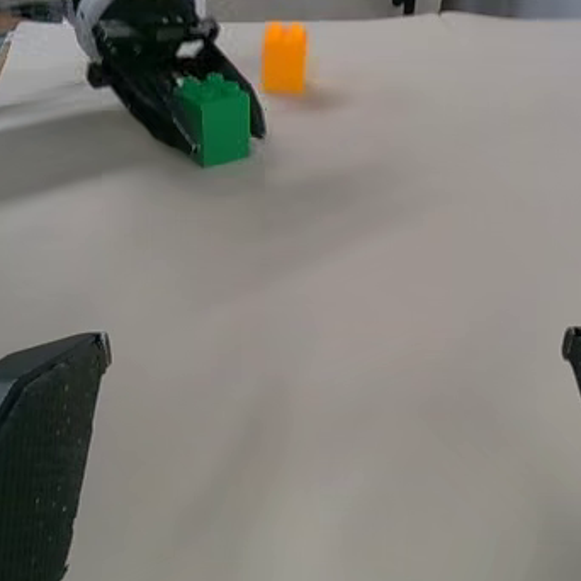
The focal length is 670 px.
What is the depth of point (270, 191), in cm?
37.2
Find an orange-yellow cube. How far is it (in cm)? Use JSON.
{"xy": [287, 41], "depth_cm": 46.4}
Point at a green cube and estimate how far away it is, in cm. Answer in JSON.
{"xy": [214, 104], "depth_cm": 36.7}
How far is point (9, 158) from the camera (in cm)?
39.6
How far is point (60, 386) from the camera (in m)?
0.08
